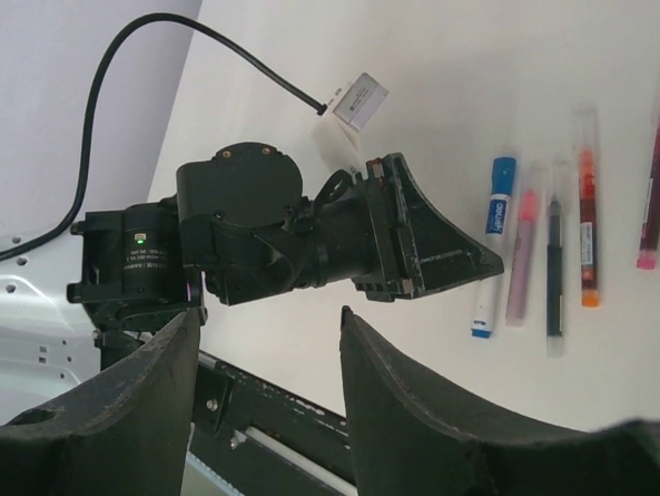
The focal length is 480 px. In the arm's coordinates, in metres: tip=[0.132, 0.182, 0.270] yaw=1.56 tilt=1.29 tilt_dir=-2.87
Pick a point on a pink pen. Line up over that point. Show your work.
Pink pen: pixel (531, 200)
Where the gripper would land: (543, 367)
Gap right in the image ≈ 0.009 m, ignoring height (the point only appears left of the landing spot because of the viewpoint)
Gap up in the image ≈ 0.126 m
Image right, in the arm's axes = (cos(yaw), sin(yaw)) = (cos(1.56), sin(1.56)) = (0.011, 1.000)
Image up, in the arm's axes = (-sin(yaw), cos(yaw)) = (-1.000, 0.011)
Move = gap right × image right + gap up × image up = 0.009 × (0.011, 1.000) + 0.126 × (-1.000, 0.011) = (-0.126, 0.010) m
New position = tip + move = (0.132, 0.182) + (-0.126, 0.010) = (0.006, 0.192) m
Length of the move = √((-0.126)² + 0.010²) = 0.126 m
Lined up before the move (within 0.02 m)? 0.126 ≥ 0.02, so no
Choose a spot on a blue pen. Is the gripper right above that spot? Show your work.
Blue pen: pixel (504, 164)
Where the gripper would land: (543, 367)
Gap right in the image ≈ -0.005 m
Gap up in the image ≈ 0.160 m
Image right, in the arm's axes = (cos(yaw), sin(yaw)) = (cos(1.56), sin(1.56)) = (0.011, 1.000)
Image up, in the arm's axes = (-sin(yaw), cos(yaw)) = (-1.000, 0.011)
Move = gap right × image right + gap up × image up = -0.005 × (0.011, 1.000) + 0.160 × (-1.000, 0.011) = (-0.160, -0.003) m
New position = tip + move = (0.132, 0.182) + (-0.160, -0.003) = (-0.028, 0.179) m
Length of the move = √((-0.160)² + (-0.003)²) = 0.160 m
Lined up (within 0.02 m)? 0.160 ≥ 0.02, so no
